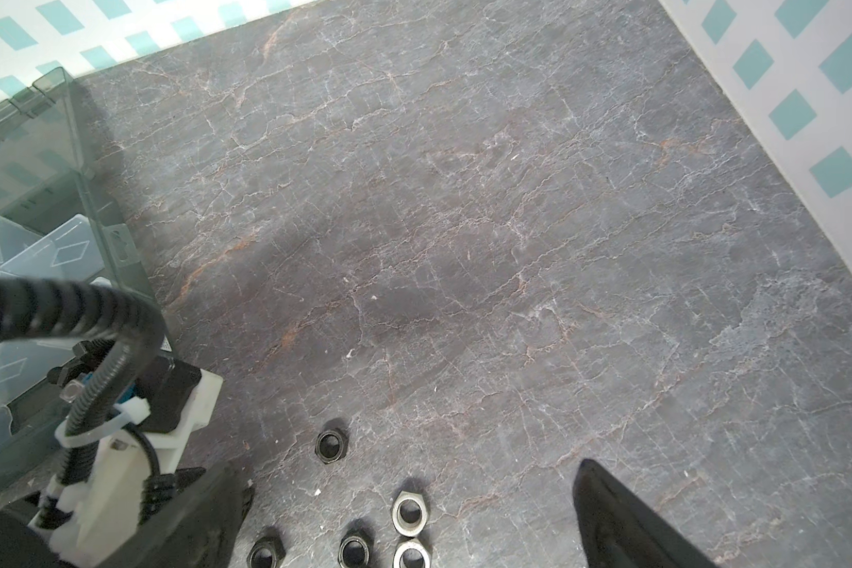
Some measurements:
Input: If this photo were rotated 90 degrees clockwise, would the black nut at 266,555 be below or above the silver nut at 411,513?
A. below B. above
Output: B
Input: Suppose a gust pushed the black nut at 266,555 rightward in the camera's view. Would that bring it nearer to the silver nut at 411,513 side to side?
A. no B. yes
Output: B
